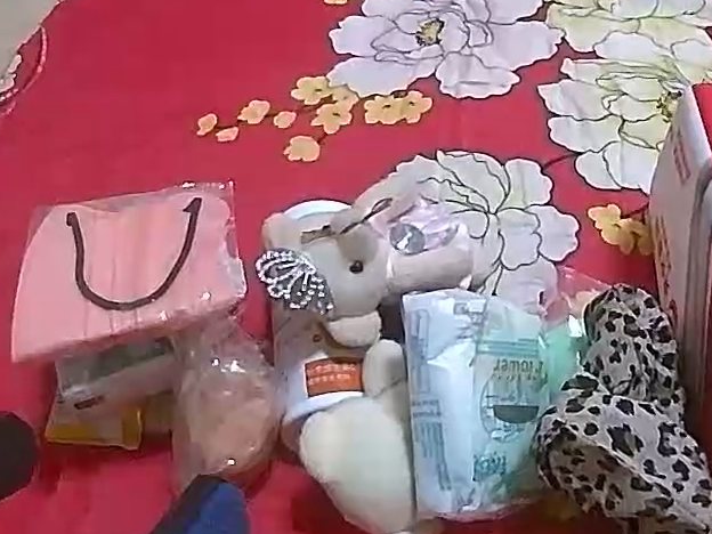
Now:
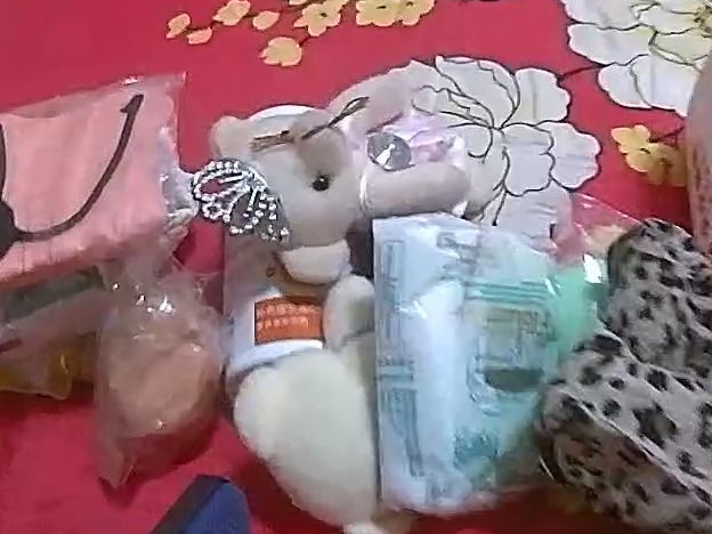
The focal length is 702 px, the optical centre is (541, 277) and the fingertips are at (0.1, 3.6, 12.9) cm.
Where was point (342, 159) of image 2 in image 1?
[372, 247]
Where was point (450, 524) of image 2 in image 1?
[471, 529]
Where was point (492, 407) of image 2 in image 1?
[501, 435]
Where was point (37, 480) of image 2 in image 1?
[113, 519]
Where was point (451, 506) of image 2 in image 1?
[472, 512]
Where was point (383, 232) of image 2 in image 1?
[412, 304]
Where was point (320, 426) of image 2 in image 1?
[366, 456]
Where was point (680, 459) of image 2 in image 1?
[645, 464]
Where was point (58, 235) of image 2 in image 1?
[143, 306]
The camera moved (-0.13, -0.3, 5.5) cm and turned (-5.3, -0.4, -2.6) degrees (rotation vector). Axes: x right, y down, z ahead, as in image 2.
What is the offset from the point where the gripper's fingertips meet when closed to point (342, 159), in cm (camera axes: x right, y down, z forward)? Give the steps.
In image 1: (372, 247)
Lens distortion: too large to triangulate
Estimated depth ~ 20.0 cm
Right of the camera ~ -5.9 cm
Down from the camera ~ -3.5 cm
From the fingertips = (right, down, depth) - fingertips = (-5.9, -3.5, 20.0) - (0.1, 3.6, 12.9) = (-6.0, -7.1, 7.1) cm
Would closing now pinch that exact spot? no
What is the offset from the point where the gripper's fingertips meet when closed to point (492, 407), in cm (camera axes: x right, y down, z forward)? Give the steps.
In image 1: (501, 435)
Lens distortion: small
Corrected for the turn = (501, 435) rotated by (5.3, 0.4, 2.6) degrees = (501, 366)
Disparity in y = 366 - 407 = -41 px
Pixels from centre = 366 - 277 = 89 px
Depth = (focal length * move down - pixels from centre * move ahead) / disparity = (702 * (-0.3) - 89 * 5.5) / (-41) = (-210.6 - 489.5) / (-41) = -700.1 / (-41) = 17.1 cm
Right of the camera = (x - centre x) * depth / focal length = (492 - 541) * 17.1 / 702 = -1.2 cm
Down from the camera = (y - centre y) * depth / focal length = (407 - 277) * 17.1 / 702 = 3.2 cm
From the fingertips = (right, down, depth) - fingertips = (-1.2, 3.2, 17.1) - (0.1, 3.6, 12.9) = (-1.3, -0.4, 4.2) cm
Would closing now pinch that exact spot? no
